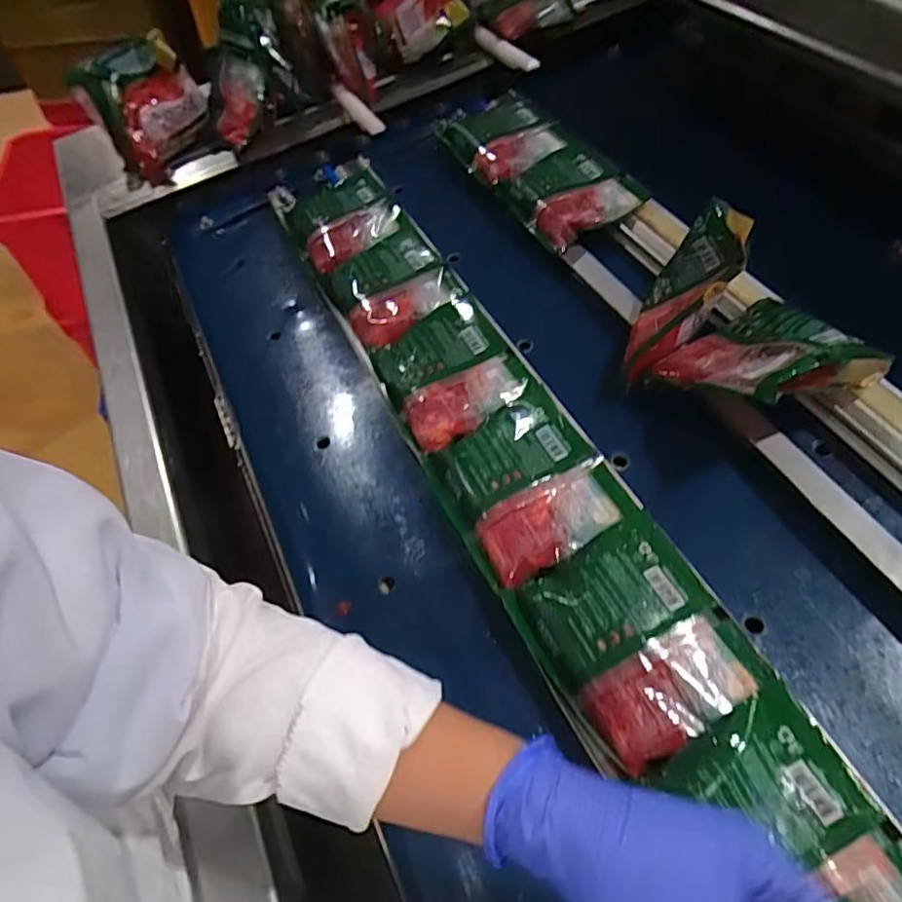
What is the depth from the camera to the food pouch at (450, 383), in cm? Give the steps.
Edges: (394, 407), (504, 340)
True size across the view ~ 12.1 cm
Apparent size = sqrt((504 - 394)**2 + (407 - 340)**2) = 129 px
Focal length ~ 610 px
Distance from the camera = focal length * true size / apparent size = 610 * 12.1 / 129 = 57.2 cm
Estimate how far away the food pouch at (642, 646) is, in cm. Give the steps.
Edges: (564, 561), (701, 734)
True size across the view ~ 15.0 cm
Apparent size = sqrt((701 - 564)**2 + (734 - 561)**2) = 221 px
Distance from the camera = focal length * true size / apparent size = 610 * 15.0 / 221 = 41.4 cm
